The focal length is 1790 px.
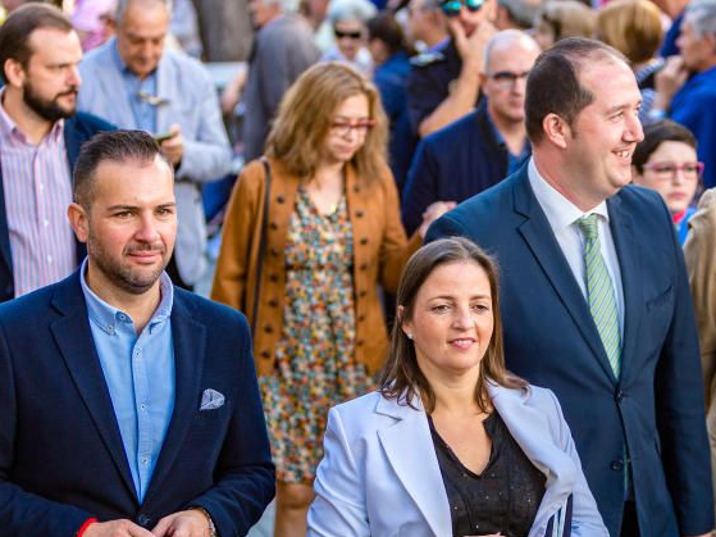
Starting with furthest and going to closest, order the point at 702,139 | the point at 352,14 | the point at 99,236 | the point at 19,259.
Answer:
1. the point at 352,14
2. the point at 702,139
3. the point at 19,259
4. the point at 99,236

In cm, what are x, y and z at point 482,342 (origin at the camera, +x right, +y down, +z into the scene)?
(30, 18, 424)

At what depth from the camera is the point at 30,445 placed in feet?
13.3

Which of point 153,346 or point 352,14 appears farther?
point 352,14

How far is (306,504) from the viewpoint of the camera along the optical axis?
657 centimetres

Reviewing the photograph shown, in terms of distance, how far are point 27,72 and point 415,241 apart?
1525mm

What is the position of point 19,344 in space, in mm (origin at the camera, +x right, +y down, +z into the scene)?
(-753, 169, 4031)

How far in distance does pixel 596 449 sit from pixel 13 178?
2553 millimetres

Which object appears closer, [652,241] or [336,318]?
[652,241]

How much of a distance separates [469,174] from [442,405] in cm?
297

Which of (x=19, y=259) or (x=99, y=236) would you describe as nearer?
(x=99, y=236)

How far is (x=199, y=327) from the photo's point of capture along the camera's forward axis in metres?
4.18

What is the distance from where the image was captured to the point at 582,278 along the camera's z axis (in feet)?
15.2

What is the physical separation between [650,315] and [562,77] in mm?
669

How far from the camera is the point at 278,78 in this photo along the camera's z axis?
36.6ft

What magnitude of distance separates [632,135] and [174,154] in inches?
115

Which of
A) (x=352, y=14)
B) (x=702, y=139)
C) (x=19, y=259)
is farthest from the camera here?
(x=352, y=14)

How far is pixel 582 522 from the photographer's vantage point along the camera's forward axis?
4248 millimetres

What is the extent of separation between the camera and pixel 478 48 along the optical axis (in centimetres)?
885

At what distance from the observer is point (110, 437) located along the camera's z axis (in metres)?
4.01

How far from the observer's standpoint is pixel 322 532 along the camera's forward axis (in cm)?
414

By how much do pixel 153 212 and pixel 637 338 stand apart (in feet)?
4.25

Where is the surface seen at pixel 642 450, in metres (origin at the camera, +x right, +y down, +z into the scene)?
(0.72, 0.46, 4.51)
